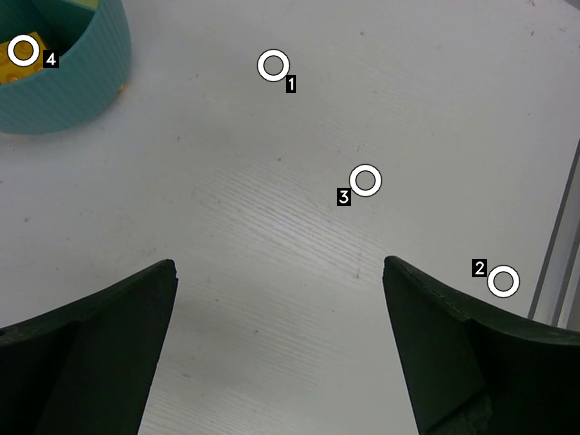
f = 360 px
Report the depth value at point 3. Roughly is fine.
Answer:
33 centimetres, roughly.
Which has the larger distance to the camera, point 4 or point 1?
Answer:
Point 1 is more distant.
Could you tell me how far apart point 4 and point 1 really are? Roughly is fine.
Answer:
Just about 19 centimetres.
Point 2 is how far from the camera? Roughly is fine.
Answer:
Depth: 35 centimetres.
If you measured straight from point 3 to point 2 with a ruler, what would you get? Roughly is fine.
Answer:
It's about 17 centimetres.
